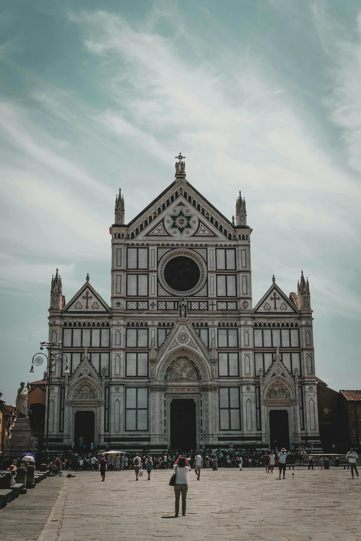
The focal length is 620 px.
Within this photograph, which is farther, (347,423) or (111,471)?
(347,423)

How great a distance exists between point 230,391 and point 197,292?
832 cm

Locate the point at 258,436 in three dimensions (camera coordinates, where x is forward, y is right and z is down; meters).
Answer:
(47.94, 6.00, 12.83)

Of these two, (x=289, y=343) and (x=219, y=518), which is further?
(x=289, y=343)

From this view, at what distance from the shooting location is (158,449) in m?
47.0

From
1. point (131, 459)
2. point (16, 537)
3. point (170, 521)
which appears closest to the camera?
point (16, 537)

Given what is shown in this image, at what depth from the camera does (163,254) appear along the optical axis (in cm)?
5100

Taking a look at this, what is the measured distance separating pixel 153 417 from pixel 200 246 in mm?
14298

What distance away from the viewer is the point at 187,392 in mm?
49219

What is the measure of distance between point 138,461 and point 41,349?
9200mm

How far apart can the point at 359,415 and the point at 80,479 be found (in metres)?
26.1

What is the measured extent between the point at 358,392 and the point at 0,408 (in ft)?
120

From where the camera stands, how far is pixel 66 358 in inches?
1891

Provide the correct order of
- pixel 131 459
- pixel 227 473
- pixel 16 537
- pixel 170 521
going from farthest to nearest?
pixel 131 459
pixel 227 473
pixel 170 521
pixel 16 537

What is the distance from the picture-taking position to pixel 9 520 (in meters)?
14.4

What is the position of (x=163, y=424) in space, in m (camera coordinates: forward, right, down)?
(47.97, -1.30, 11.87)

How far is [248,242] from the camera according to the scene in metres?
51.8

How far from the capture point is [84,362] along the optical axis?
4828cm

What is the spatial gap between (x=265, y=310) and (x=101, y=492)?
1135 inches

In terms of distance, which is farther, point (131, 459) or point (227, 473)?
point (131, 459)

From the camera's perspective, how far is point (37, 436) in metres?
52.0

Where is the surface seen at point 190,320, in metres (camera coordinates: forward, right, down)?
(49.78, 0.84, 4.03)

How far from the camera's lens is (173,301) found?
5022 centimetres
